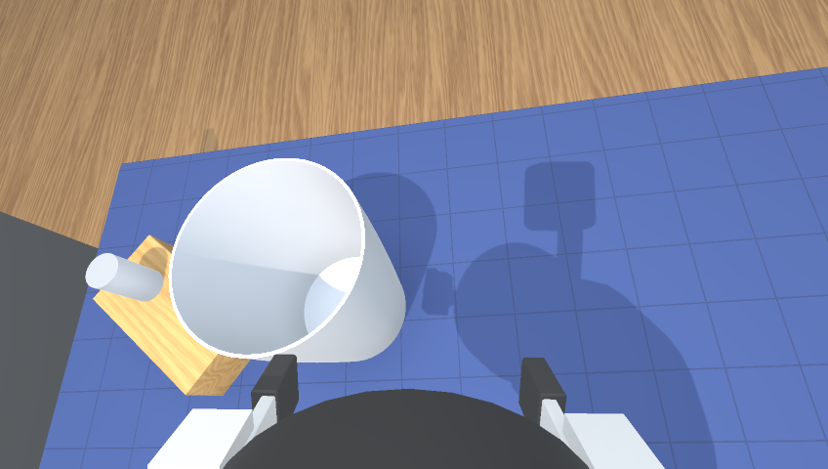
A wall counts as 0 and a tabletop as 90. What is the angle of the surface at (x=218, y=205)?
2 degrees
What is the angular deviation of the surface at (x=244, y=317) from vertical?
4 degrees
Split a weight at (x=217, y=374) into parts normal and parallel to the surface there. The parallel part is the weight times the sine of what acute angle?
90 degrees
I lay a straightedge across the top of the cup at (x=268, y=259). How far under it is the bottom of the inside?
13.0 cm
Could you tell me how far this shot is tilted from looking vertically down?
24 degrees
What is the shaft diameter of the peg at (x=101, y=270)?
2.4 cm
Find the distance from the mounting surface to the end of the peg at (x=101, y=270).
4.1 cm
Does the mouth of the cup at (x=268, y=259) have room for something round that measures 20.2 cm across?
no
